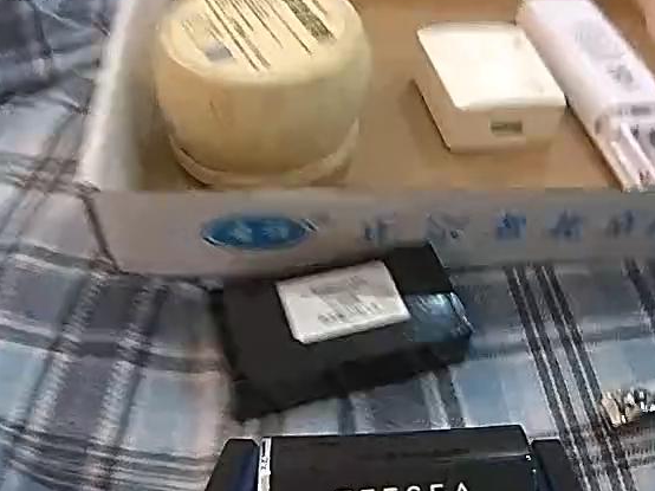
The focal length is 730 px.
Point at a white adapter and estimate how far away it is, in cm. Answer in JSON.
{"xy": [490, 88], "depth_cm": 25.4}
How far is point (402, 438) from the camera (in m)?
0.116
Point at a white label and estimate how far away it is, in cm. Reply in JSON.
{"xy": [348, 324], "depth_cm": 19.1}
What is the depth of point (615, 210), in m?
0.210
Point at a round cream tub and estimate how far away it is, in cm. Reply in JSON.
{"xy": [265, 76], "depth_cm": 20.7}
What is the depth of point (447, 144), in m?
0.262
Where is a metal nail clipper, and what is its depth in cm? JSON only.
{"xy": [643, 401], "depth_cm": 20.0}
